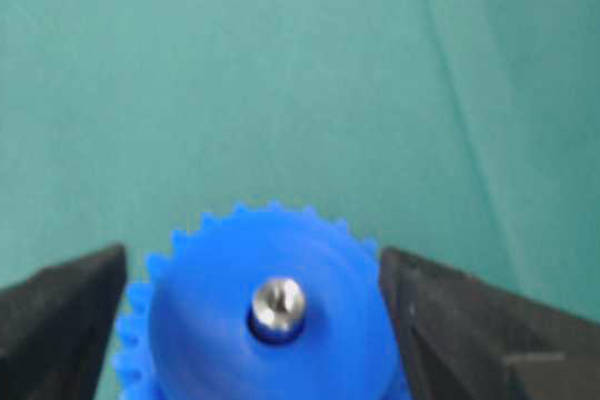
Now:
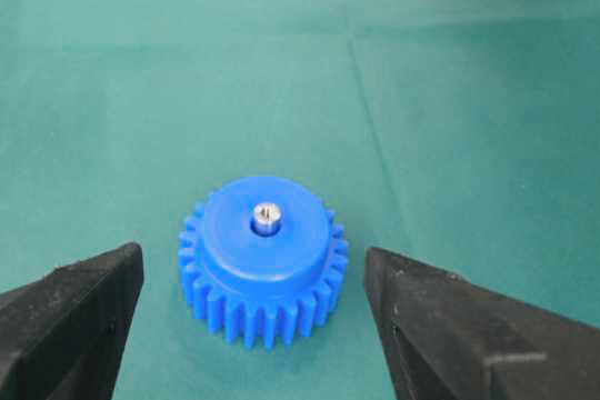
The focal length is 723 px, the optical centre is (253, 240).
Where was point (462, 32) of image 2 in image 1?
out of view
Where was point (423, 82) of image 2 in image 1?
[529, 0]
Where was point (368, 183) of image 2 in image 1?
[446, 185]
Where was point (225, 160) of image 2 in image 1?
[205, 145]
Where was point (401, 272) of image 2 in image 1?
on the gripper
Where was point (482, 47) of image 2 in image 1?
out of view
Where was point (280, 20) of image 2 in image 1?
out of view
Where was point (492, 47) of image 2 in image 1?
out of view
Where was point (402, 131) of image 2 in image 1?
[499, 88]
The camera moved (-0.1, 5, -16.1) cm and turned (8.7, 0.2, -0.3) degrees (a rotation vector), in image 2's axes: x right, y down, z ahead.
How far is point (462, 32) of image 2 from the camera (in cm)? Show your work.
In image 1: out of view, so can't triangulate
Depth ≈ 47.9 cm
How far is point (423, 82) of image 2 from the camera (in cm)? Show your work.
In image 1: (529, 0)
Lens distortion: small
Without the rotation = (529, 0) rotated by (-8.7, -0.2, 0.3) degrees = (517, 118)
Disparity in x = 517 - 423 = 94 px
Pixels from centre = 517 - 253 = 264 px
Depth = (focal length * move right - pixels from centre * move ahead) / disparity = (723 * (-0.1) - 264 * (-16.1)) / 94 = (-72.3 - (-4250.4)) / 94 = 4178.1 / 94 = 44.4 cm
